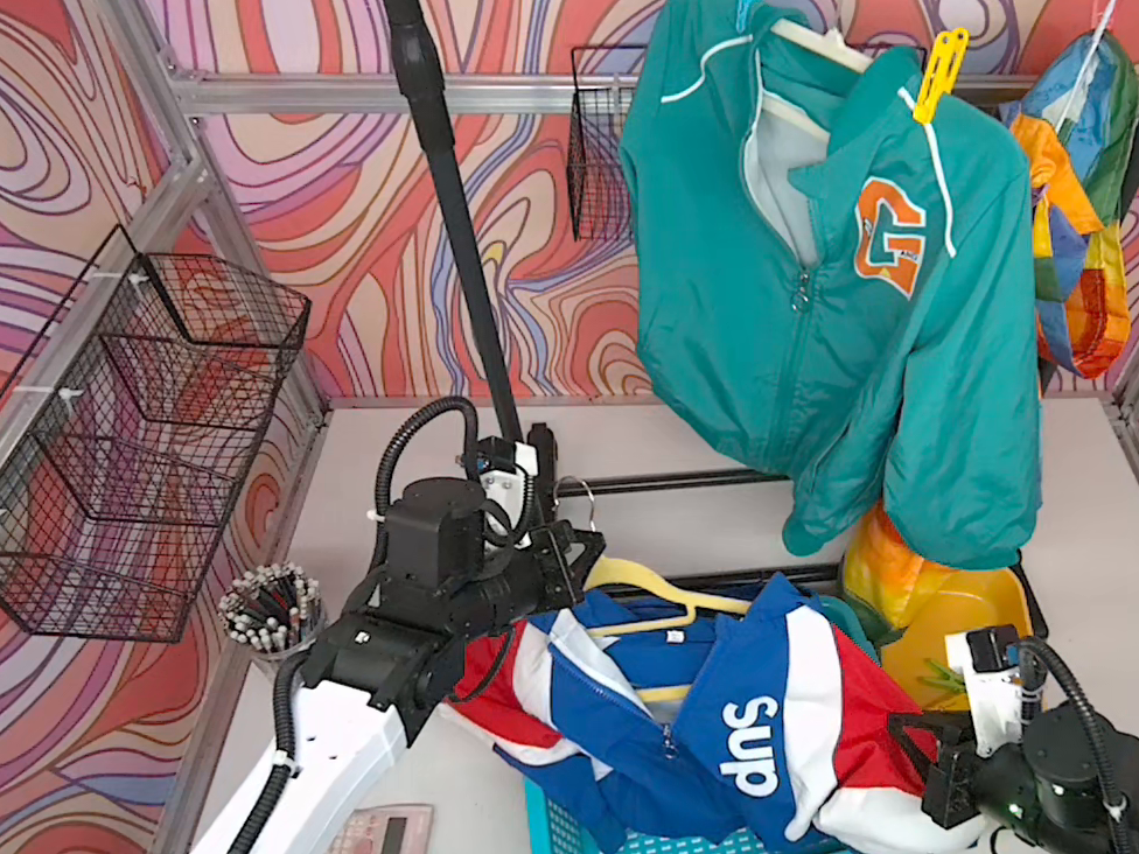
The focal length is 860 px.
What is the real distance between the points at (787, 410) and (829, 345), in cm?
9.4
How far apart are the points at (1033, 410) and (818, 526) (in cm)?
21.9
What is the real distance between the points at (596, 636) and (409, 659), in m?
0.266
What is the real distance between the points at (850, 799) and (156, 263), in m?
0.807
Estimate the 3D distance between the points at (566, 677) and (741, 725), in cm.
16.0
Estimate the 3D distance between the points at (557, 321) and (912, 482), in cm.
64.6
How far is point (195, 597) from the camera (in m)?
0.655
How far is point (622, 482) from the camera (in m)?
1.095
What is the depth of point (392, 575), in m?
0.576
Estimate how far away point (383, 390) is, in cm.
125.2
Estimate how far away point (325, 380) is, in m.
1.234
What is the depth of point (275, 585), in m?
0.840
